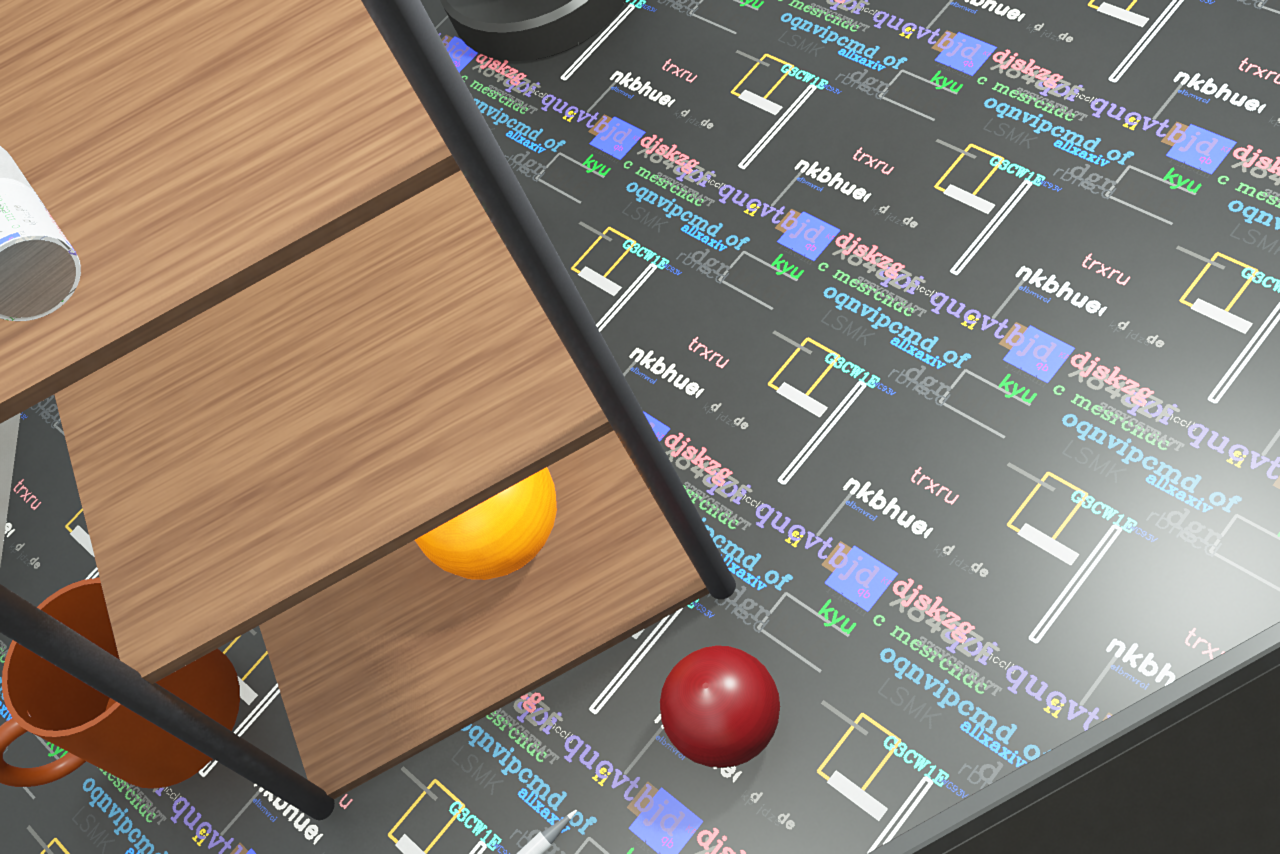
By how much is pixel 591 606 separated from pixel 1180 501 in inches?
11.68

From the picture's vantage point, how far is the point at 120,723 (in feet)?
2.391

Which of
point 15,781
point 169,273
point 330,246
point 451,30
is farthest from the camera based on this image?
point 451,30

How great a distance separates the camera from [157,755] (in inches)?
30.04

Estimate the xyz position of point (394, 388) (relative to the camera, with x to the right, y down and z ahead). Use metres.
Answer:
(-0.108, -0.017, 0.653)

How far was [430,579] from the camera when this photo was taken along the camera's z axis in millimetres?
803

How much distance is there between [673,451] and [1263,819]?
37.7 centimetres

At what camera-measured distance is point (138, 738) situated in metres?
0.745

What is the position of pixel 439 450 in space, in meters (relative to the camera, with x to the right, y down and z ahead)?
(-0.085, 0.010, 0.629)

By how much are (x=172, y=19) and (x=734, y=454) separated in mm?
376

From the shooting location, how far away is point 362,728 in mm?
769

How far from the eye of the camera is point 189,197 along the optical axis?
19.45 inches

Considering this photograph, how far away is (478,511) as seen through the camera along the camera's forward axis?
0.736m

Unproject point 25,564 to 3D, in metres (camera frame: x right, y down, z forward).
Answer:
(-0.372, 0.083, 0.897)

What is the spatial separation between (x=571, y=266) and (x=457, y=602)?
0.224 meters

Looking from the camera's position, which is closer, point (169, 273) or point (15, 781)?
point (169, 273)

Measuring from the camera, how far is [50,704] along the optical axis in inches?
30.59

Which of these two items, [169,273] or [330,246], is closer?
[169,273]

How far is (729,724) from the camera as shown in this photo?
2.202 feet

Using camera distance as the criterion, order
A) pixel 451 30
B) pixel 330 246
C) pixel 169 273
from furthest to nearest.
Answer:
1. pixel 451 30
2. pixel 330 246
3. pixel 169 273

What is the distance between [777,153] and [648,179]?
81mm

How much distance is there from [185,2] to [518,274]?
186mm

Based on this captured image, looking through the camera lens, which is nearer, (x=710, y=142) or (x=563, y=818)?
(x=563, y=818)
